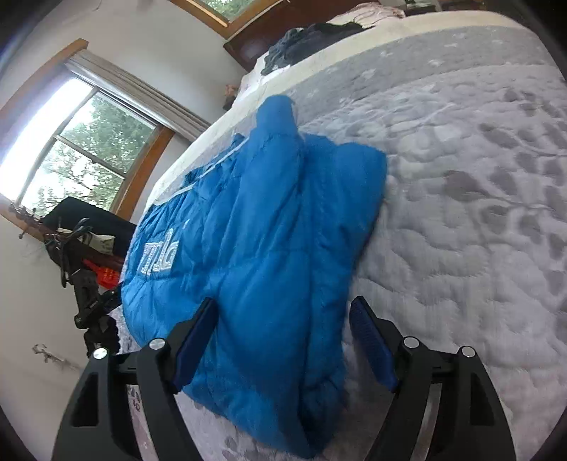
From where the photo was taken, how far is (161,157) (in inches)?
69.19

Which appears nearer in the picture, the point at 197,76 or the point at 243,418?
the point at 243,418

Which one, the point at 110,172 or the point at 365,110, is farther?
the point at 110,172

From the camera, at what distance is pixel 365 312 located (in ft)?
0.314

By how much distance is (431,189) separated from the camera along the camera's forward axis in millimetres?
113

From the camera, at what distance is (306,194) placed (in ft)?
0.419

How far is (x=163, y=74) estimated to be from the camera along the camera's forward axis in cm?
167.3

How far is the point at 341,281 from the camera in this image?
0.372 ft

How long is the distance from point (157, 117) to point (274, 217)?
2331 mm

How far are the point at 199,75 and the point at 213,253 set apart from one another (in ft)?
10.318

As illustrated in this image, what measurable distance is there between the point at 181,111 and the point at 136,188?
0.946 meters

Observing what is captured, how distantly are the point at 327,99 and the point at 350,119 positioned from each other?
69mm

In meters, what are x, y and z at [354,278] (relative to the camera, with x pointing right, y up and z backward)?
(0.044, -0.023, -0.131)

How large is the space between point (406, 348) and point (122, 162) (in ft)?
7.598

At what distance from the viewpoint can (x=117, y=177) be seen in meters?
1.504

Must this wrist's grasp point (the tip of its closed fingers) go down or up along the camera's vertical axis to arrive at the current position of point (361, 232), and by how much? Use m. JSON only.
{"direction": "up", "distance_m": 0.042}

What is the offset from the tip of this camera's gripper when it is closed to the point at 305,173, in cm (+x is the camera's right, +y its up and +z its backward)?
(1.3, 8.1, -0.6)

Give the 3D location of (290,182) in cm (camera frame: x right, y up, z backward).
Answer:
(0.3, 3.5, -12.4)

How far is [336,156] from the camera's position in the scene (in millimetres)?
135

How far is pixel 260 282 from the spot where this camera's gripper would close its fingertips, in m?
0.029

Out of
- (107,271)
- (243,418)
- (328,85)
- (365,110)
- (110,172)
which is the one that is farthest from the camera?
(110,172)

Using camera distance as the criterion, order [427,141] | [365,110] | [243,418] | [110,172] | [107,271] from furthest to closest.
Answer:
[110,172] → [107,271] → [365,110] → [427,141] → [243,418]

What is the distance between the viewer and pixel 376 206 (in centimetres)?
12.8

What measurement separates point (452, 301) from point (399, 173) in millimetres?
92

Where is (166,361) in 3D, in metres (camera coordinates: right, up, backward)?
(-0.046, -0.046, -0.067)

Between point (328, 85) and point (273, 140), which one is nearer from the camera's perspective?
point (273, 140)

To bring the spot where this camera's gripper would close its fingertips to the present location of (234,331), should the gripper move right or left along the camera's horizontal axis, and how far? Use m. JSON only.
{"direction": "left", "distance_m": 0.028}
